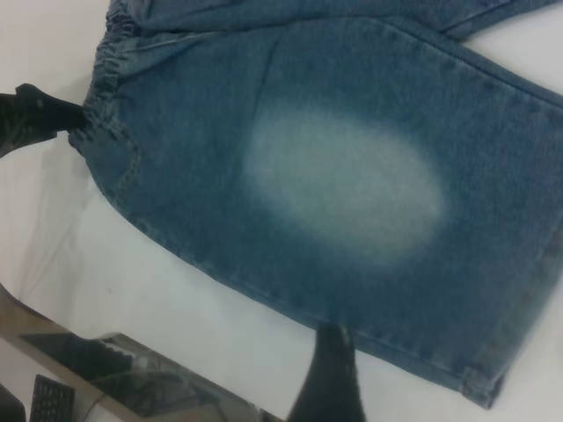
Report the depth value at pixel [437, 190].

374 mm.

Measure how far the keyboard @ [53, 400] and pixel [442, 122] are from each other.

915 mm.

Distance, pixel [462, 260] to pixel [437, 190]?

52 mm.

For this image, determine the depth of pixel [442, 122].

378 mm.

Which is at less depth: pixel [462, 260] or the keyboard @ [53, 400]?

Pixel [462, 260].

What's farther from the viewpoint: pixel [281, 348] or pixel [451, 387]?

Pixel [281, 348].

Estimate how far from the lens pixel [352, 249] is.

388 mm.

